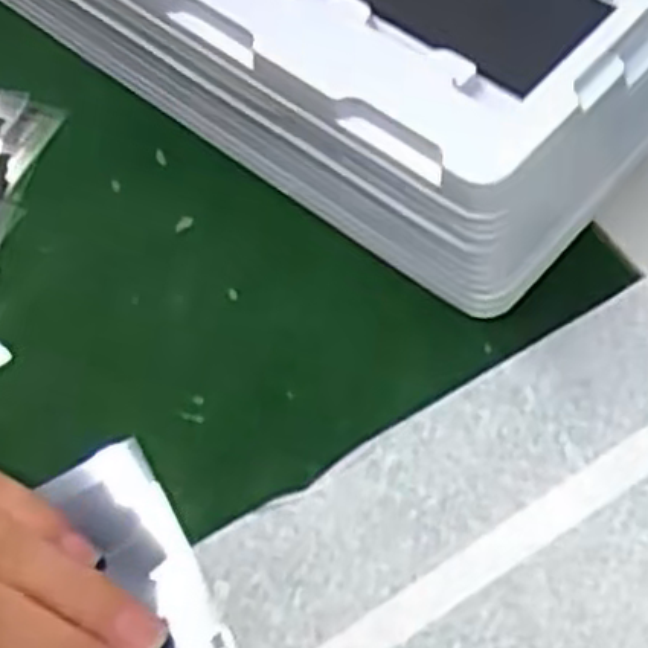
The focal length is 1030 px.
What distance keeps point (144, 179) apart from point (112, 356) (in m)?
0.069

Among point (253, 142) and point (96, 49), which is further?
point (96, 49)

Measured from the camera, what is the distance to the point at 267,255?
33.6cm

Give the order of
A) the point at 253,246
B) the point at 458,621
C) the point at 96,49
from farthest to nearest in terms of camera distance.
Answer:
1. the point at 96,49
2. the point at 253,246
3. the point at 458,621

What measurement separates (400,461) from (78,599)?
0.086m

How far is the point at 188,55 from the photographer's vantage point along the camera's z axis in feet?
1.061

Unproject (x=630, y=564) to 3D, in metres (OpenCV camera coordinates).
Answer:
(0.079, 0.062, 0.269)

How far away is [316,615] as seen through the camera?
0.275 m

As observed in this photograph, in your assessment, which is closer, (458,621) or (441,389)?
(458,621)

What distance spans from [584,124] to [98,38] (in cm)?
18.0

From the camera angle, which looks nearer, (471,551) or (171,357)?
(471,551)

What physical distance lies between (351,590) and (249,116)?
0.474ft

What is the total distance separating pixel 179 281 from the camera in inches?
13.08

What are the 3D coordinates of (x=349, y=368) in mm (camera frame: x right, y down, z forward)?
(8, 13, 310)

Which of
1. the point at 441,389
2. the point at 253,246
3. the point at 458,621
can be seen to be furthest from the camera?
the point at 253,246

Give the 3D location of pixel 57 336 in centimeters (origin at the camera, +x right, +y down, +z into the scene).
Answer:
(-7.8, 0.2, 32.7)

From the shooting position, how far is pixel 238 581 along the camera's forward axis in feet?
0.924

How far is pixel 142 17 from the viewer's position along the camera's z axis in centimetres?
32.8

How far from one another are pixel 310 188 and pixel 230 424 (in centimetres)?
7.9

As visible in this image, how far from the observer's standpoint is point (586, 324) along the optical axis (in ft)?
1.001

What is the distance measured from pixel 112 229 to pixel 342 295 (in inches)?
3.19

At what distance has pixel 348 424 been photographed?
0.301 meters

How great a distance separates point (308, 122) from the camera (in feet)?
0.980
